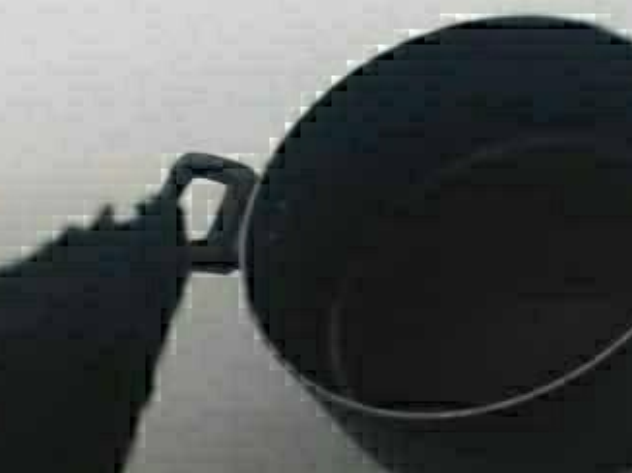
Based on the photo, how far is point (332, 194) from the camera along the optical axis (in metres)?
0.640

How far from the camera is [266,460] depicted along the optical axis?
0.606 metres

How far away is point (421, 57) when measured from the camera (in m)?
0.625

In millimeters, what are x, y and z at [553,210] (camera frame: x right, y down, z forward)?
(119, -13, 619)

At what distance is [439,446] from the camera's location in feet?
1.686

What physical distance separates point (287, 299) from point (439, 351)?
7.7 centimetres

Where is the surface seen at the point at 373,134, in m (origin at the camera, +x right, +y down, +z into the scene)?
(0.029, -0.052, 0.641)

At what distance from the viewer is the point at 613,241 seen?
0.596 m

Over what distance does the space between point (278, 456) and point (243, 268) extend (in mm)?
103

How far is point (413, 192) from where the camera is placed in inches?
25.85

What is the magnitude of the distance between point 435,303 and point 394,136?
0.091 metres

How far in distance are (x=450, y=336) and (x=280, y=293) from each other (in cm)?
8.4

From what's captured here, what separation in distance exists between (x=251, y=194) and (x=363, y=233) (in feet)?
0.246

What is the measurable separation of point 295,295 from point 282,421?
0.061 metres

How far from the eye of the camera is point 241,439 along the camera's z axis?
0.618 metres

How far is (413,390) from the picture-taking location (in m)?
0.594

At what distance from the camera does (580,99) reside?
2.035 ft

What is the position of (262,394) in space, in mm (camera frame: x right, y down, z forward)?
(-26, 78, 628)
